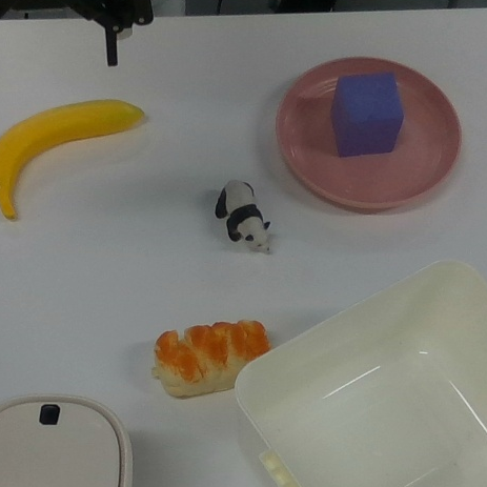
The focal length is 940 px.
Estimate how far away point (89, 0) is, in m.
0.613
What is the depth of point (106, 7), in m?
0.627
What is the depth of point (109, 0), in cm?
64.4
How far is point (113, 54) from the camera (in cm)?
67.1
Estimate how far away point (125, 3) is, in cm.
63.8
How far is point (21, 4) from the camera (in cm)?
61.4
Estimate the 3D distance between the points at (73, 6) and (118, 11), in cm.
3.8
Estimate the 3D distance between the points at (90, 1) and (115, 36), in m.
0.049
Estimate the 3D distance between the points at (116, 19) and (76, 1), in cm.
3.6
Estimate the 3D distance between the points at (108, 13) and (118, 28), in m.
0.017
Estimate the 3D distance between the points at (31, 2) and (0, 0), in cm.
2.2
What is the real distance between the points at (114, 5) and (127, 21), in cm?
1.4
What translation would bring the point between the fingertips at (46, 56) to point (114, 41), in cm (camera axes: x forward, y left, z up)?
-2.4, -5.1, 0.2
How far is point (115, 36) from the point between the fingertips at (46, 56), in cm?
5.7
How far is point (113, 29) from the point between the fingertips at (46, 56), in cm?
6.4
